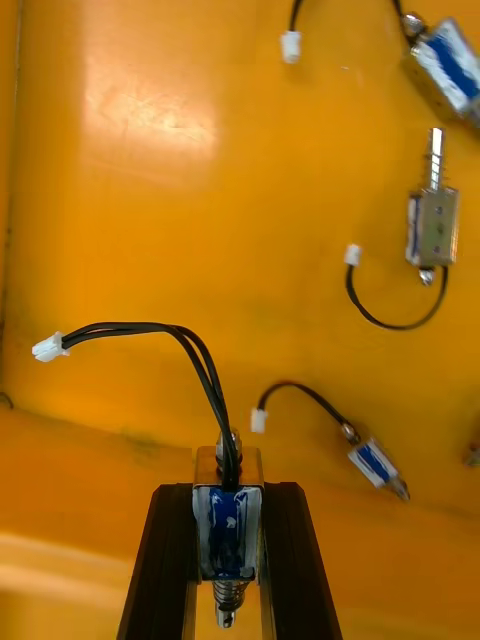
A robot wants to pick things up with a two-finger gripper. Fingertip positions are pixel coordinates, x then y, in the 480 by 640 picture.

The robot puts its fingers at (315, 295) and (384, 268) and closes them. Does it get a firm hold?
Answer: Yes

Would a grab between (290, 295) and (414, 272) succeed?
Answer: No

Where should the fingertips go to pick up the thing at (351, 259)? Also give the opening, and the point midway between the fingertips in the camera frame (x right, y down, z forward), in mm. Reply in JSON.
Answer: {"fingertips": [[318, 288], [380, 273]], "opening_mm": 28, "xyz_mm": [52, -13, 173]}

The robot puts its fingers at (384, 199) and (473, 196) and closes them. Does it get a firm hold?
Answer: Yes

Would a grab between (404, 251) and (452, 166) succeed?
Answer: No

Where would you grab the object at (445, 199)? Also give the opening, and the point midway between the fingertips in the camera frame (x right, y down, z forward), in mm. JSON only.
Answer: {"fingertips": [[382, 211], [473, 209]], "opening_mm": 37, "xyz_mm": [81, -41, 161]}

